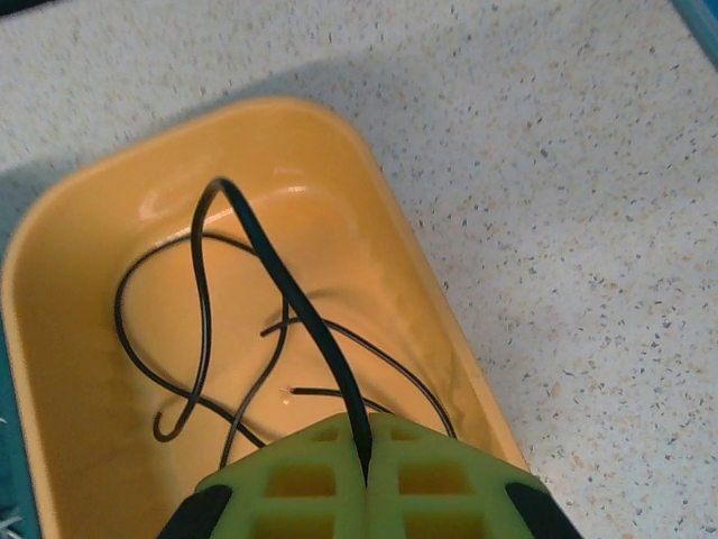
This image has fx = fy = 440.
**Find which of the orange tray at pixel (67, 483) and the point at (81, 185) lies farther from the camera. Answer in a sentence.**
Seen from the camera, of the orange tray at pixel (67, 483) and the point at (81, 185) the further one is the point at (81, 185).

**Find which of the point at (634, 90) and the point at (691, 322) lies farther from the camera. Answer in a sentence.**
Seen from the camera, of the point at (634, 90) and the point at (691, 322) the further one is the point at (634, 90).

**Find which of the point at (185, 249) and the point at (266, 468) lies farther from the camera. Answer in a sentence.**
Seen from the camera, of the point at (185, 249) and the point at (266, 468) the further one is the point at (185, 249).

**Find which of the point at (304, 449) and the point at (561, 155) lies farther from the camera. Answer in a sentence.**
Seen from the camera, of the point at (304, 449) and the point at (561, 155) the further one is the point at (561, 155).

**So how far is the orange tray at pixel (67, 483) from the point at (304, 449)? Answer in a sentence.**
The distance from the orange tray at pixel (67, 483) to the point at (304, 449) is 14.4cm.

